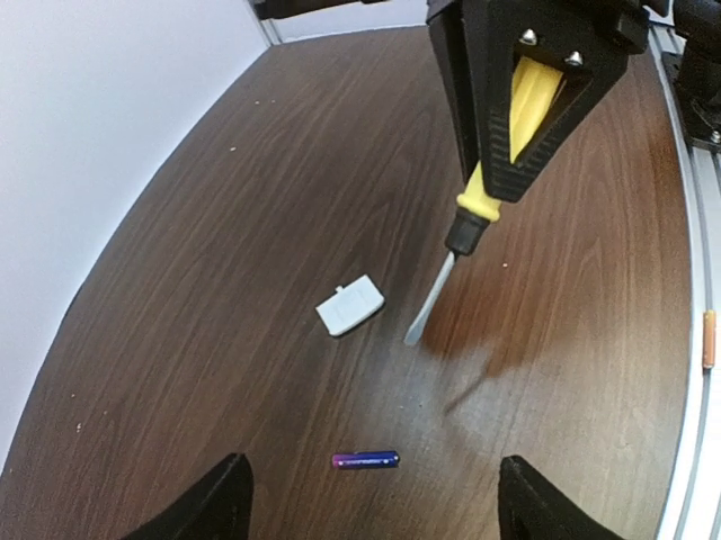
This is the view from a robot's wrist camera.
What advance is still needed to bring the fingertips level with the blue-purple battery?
Around 0.098 m forward.
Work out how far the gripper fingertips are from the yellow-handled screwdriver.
Something like 0.147 m.
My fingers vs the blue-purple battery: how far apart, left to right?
Around 0.006 m to the left.
